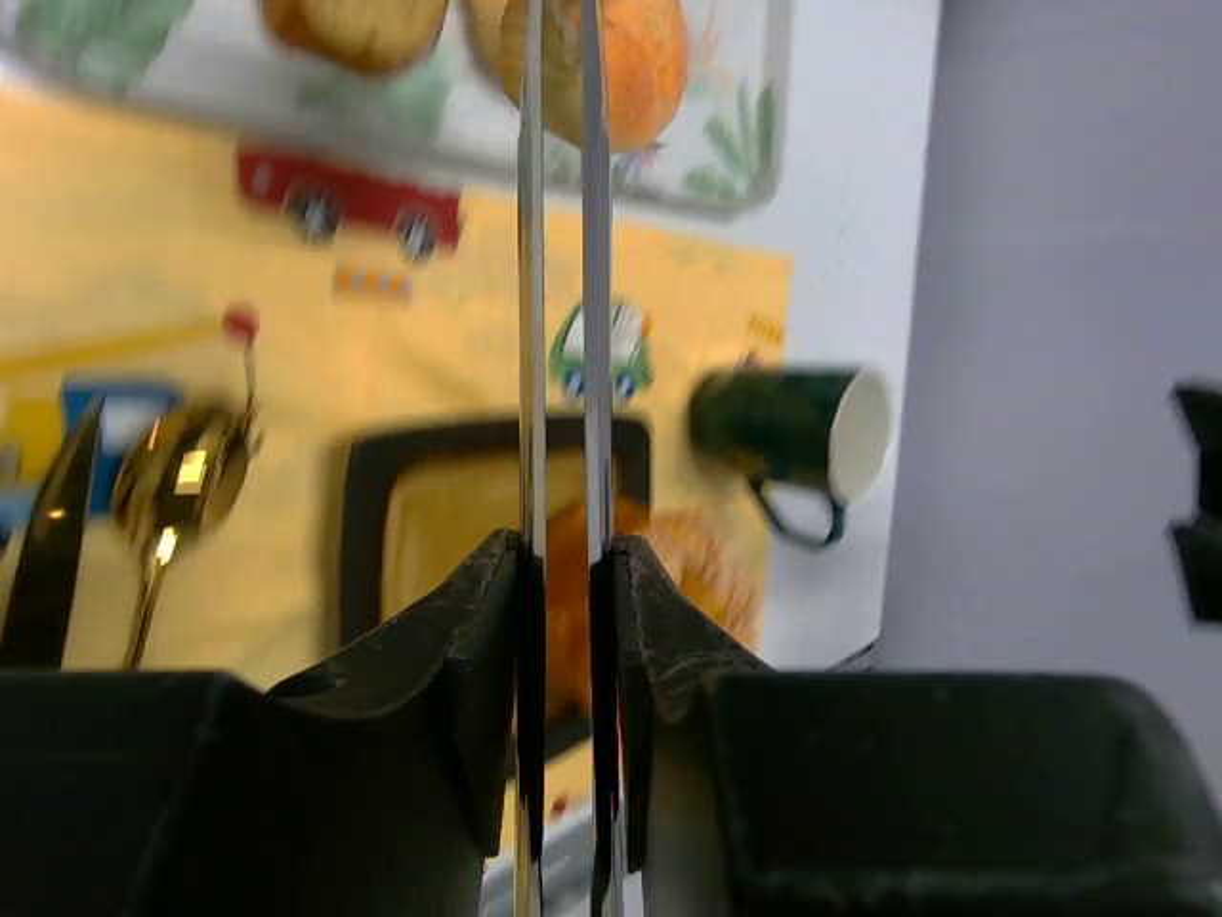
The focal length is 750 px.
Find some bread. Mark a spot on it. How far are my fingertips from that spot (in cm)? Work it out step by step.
Where the fingertips would meet: pixel (569, 550), depth ≈ 14.9 cm
Bread: pixel (367, 37), depth ≈ 27.9 cm
Ahead = object depth - fingertip depth = 27.9 - 14.9 = 13.0 cm
Right of the fingertips ≈ -8.1 cm
Down from the fingertips ≈ -17.8 cm
Distance = √(ahead² + right² + down²) = √(13.0² + (-8.1)² + (-17.8)²) = 23.5 cm
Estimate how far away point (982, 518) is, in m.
0.771
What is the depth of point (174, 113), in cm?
25.9
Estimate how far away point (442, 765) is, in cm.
8.0
